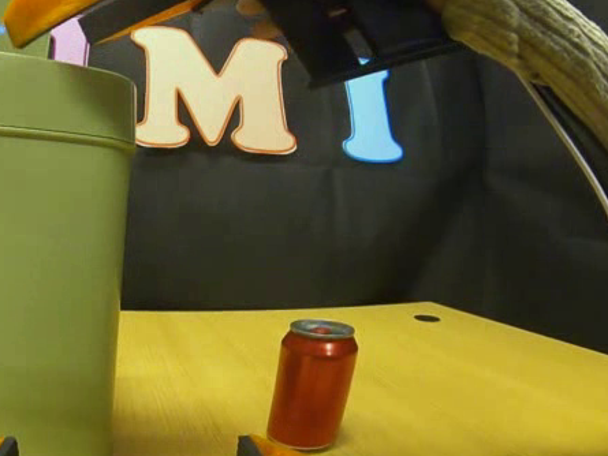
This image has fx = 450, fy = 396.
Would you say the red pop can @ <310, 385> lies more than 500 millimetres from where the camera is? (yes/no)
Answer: no
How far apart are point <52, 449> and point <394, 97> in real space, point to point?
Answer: 987 millimetres
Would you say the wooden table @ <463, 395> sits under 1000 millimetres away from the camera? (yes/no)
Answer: yes
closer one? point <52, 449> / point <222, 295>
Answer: point <52, 449>
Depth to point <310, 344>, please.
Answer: 297 millimetres
